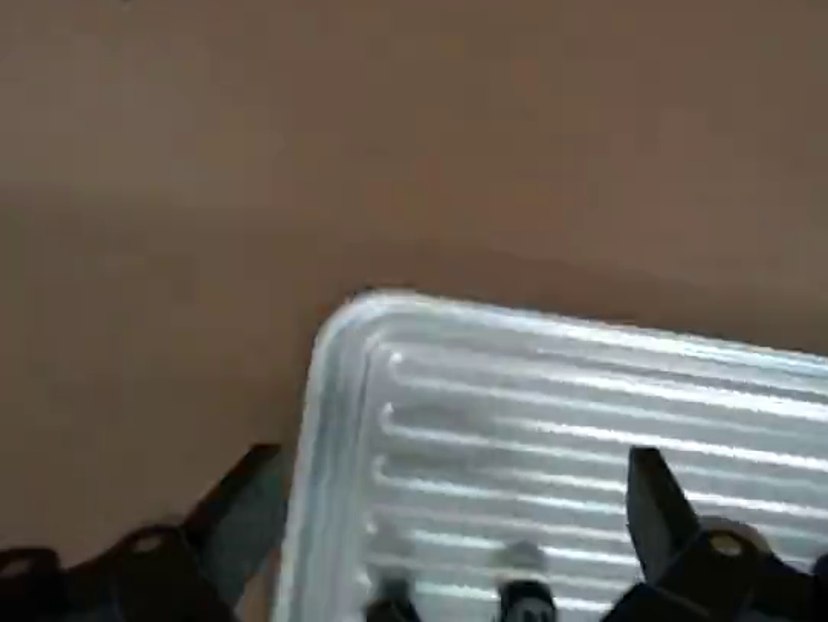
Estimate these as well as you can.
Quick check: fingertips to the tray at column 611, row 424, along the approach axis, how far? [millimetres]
76 millimetres.

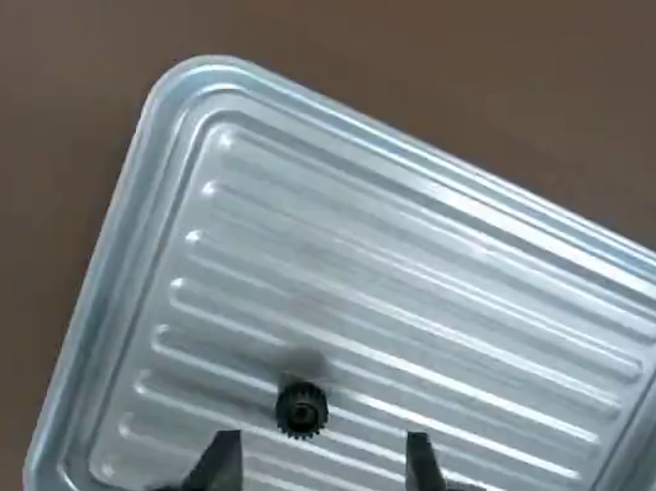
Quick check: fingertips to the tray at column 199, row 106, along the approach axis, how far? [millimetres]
29 millimetres.

